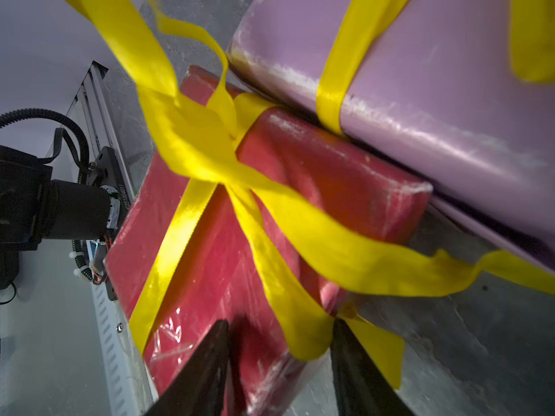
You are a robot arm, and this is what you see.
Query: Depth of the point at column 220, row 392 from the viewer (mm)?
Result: About 85 millimeters
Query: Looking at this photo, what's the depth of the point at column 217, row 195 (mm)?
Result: About 101 millimeters
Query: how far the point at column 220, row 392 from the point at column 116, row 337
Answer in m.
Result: About 0.256 meters
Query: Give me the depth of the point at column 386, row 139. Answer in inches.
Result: About 2.8 inches
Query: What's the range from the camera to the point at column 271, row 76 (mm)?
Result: About 94 millimeters
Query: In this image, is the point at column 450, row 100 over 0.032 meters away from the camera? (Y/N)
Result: Y
